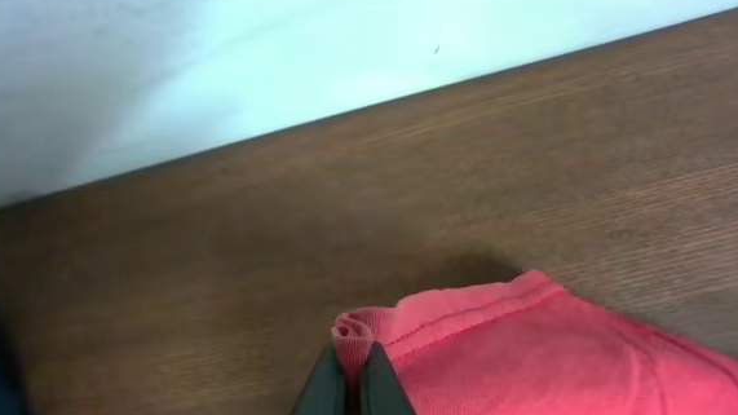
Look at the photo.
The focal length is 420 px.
[INFO] farther from viewpoint pixel (441,21) vs pixel (162,168): Pixel (162,168).
[INFO] the pale wall at (266,47) depth from viewpoint: 8 inches.
[INFO] foreground pick, pixel (618,363) vs pixel (517,145): Pixel (618,363).
[INFO] pixel (305,288) z distance from camera: 9 inches.
[INFO] camera range to pixel (269,334): 9 inches.
[INFO] range to pixel (255,135): 10 inches.
